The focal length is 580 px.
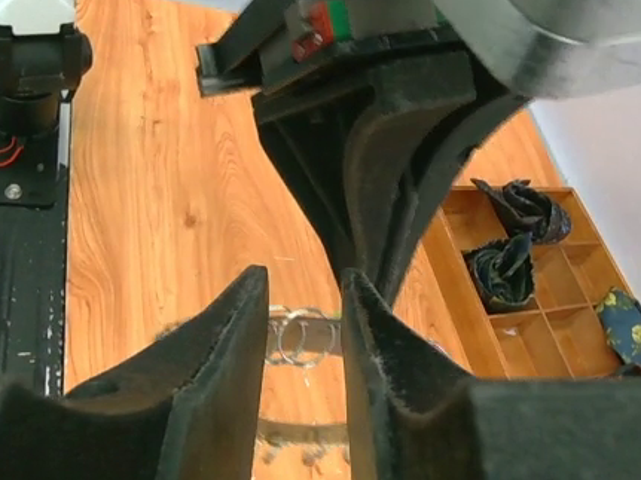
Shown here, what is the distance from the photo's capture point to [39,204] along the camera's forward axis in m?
0.53

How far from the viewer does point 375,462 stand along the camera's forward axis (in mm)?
62

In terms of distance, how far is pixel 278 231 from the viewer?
63.2 cm

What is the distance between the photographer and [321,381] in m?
0.56

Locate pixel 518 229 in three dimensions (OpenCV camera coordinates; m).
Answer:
(0.236, -0.013, 0.686)

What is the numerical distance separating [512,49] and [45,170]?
1.841ft

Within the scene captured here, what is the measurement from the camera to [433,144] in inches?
5.91

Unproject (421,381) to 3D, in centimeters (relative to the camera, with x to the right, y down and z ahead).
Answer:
(1.4, 1.9, 7.9)

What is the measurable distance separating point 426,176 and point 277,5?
0.205 feet

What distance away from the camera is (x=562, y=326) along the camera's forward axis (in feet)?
2.35

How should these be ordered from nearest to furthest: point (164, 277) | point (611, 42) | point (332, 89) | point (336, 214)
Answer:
point (611, 42) → point (332, 89) → point (336, 214) → point (164, 277)

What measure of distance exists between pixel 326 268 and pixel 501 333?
226mm

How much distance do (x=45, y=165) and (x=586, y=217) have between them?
675 mm

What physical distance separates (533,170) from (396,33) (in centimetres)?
82.7

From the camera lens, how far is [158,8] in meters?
0.74

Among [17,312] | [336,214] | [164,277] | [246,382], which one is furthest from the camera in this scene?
[164,277]

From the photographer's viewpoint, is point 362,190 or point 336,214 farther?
point 336,214

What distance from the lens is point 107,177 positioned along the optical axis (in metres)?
0.58

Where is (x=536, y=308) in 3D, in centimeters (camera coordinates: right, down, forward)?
(24.7, 7.8, 66.3)

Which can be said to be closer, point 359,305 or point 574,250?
point 359,305

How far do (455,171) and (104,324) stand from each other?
1.384 feet

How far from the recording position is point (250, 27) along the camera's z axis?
0.14 meters

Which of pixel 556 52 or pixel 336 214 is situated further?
pixel 336 214
